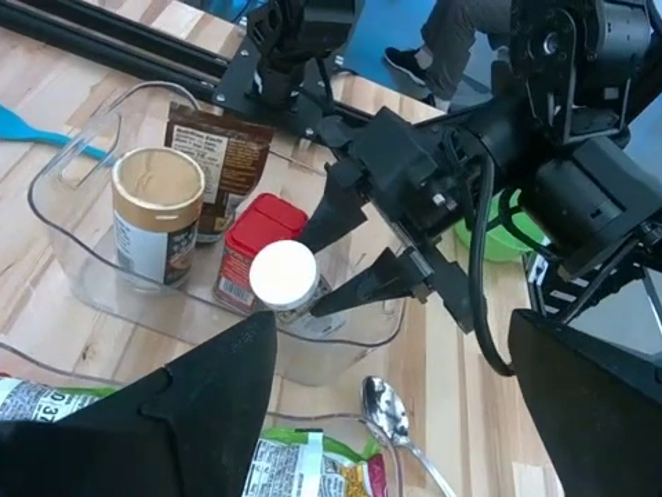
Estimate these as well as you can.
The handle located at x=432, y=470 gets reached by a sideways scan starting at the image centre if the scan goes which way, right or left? Right
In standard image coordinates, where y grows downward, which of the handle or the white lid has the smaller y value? The white lid
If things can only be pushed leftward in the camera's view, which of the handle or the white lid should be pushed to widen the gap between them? The white lid
